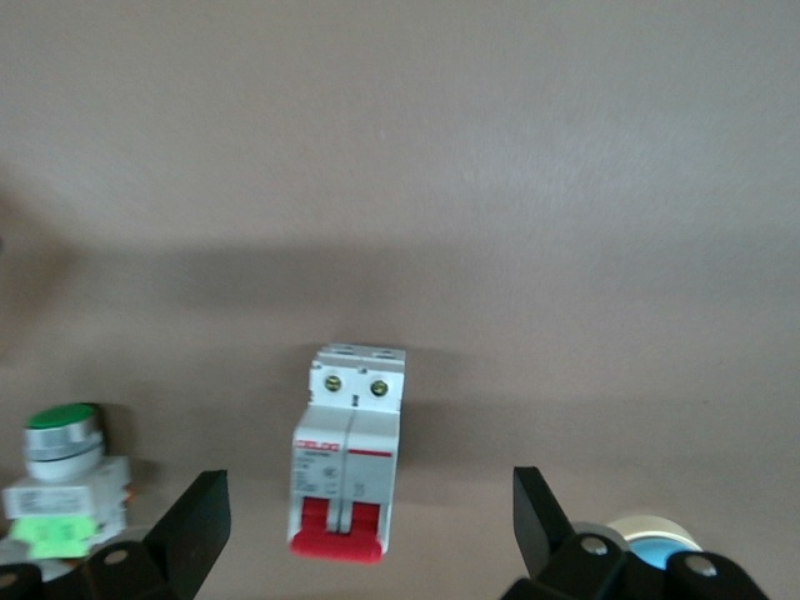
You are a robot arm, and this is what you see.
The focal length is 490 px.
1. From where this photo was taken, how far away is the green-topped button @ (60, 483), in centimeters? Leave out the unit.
21.3
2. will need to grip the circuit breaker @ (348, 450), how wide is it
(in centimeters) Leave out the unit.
3.6
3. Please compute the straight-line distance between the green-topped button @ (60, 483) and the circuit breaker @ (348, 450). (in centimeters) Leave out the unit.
14.4
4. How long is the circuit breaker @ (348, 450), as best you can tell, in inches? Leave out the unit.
3.5
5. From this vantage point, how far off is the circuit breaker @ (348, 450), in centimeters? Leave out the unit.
16.9
